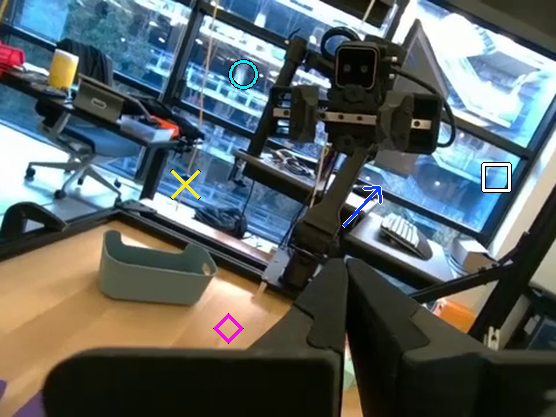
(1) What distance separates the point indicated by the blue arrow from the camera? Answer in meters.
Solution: Roughly 3.43 m from the viewpoint.
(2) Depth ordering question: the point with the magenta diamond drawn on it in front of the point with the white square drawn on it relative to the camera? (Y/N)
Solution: Y.
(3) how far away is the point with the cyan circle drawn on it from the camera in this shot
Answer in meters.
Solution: It's about 3.41 m away.
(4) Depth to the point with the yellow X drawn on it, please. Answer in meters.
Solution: I'd estimate 3.54 m.
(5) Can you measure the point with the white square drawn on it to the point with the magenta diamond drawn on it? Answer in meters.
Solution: That's roughly 3.44 m.
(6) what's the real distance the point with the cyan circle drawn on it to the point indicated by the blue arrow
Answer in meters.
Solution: Approximately 1.60 m.
